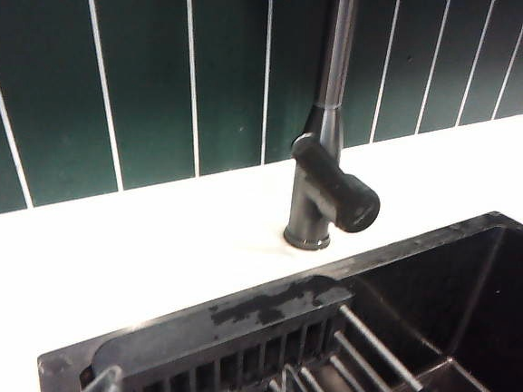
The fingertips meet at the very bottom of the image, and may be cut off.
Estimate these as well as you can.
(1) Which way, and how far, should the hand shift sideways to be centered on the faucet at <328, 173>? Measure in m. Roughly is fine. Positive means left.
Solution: -0.08
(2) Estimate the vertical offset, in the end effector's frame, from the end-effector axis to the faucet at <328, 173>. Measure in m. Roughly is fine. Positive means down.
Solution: 0.06
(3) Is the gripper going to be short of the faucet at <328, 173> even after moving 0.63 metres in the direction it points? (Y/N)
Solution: N.
